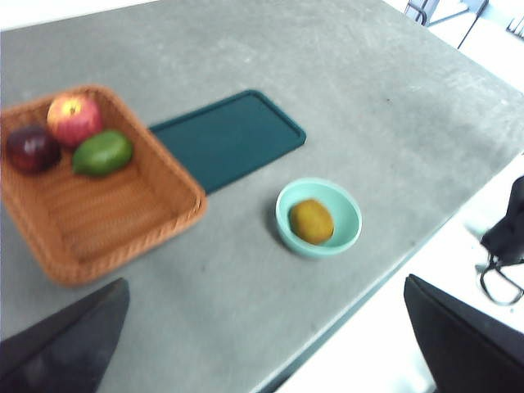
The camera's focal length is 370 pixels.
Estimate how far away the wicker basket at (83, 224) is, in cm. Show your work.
Physical span: about 19.5 cm
Edges: (11, 216), (153, 136)
Span in pixels = sqrt((153 - 11)^2 + (216 - 136)^2) = 163 px
Distance from the camera = focal length * physical span / span in pixels = 370 * 19.5 / 163 = 44.3 cm
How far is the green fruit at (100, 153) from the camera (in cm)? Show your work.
Physical span: about 5.3 cm
Edges: (92, 136), (110, 172)
Span in pixels = sqrt((110 - 92)^2 + (172 - 136)^2) = 40 px
Distance from the camera = focal length * physical span / span in pixels = 370 * 5.3 / 40 = 49.0 cm
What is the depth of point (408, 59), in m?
0.91
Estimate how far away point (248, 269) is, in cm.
49.6
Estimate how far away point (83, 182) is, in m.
0.52
